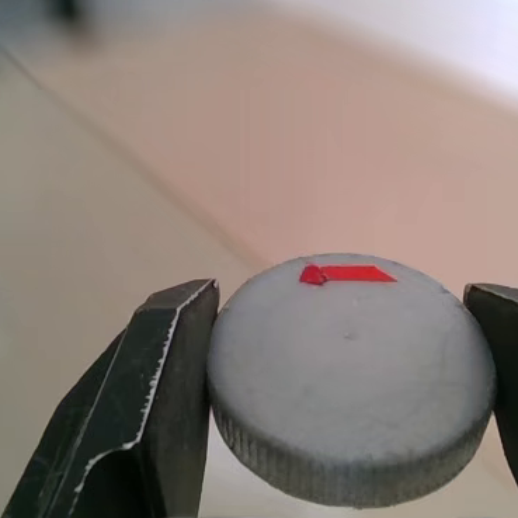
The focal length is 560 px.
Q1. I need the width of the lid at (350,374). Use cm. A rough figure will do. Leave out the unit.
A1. 4

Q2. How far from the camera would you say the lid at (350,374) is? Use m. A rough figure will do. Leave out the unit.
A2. 0.08

